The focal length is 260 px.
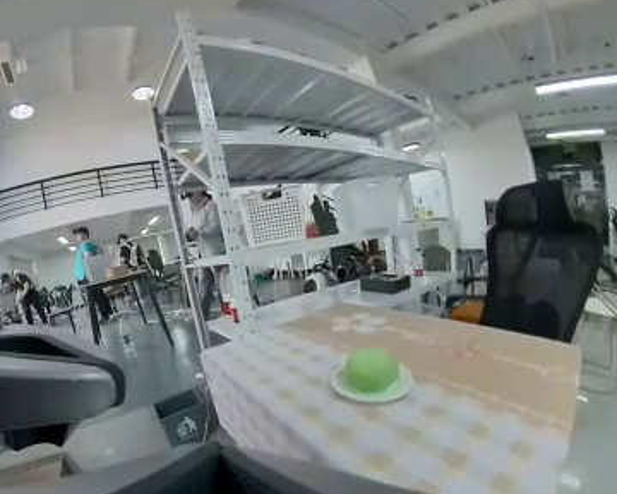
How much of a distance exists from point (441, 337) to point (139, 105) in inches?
297.98

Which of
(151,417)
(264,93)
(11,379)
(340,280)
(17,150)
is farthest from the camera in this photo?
(17,150)

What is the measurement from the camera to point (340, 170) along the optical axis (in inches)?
74.26

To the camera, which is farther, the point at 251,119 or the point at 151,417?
the point at 251,119

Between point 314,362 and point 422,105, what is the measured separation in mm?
2218

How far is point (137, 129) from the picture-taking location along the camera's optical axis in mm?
5547

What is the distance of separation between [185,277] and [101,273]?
4.259ft

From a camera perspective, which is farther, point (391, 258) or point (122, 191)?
point (122, 191)

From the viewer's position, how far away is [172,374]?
1.483m

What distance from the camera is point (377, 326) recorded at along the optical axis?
0.772m

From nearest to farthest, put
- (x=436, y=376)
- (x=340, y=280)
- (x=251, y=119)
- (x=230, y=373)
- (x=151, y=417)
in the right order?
(x=436, y=376), (x=230, y=373), (x=151, y=417), (x=251, y=119), (x=340, y=280)

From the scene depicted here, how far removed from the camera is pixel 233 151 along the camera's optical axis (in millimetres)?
1047

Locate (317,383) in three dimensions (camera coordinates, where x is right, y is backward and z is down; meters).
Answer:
(0.031, -0.488, 0.271)

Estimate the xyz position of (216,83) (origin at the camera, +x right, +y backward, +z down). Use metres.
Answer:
(-0.388, -1.179, -0.825)

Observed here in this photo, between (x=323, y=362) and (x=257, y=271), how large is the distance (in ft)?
16.347

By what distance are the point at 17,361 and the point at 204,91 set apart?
39.28 inches

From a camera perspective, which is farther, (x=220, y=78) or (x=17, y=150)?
(x=17, y=150)

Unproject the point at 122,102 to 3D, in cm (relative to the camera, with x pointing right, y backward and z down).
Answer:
(-415.7, -516.7, -389.7)

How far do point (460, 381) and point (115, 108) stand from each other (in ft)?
25.073

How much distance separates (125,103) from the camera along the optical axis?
523.3cm

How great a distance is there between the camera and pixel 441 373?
1.599ft

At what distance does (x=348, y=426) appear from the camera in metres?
0.357

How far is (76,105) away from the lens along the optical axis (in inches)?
173.76
